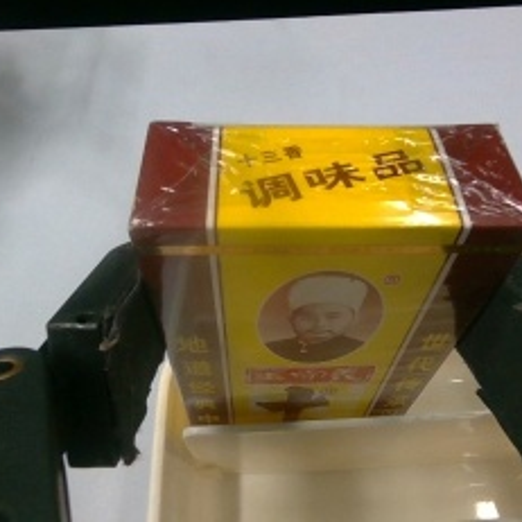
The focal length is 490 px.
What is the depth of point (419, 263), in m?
0.068
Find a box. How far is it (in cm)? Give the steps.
Position in the image: (331, 238)
Endpoints: (143, 273), (502, 275)
Size in pixels = sqrt((502 - 143)**2 + (275 - 273)**2) = 359 px
Actual size ~ 5.1 cm
Depth = focal length * actual size / size in pixels = 490 * 5.1 / 359 = 7.0 cm
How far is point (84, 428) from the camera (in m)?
0.070
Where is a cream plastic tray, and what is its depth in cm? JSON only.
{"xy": [425, 464], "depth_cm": 17.2}
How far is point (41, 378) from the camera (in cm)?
6.2
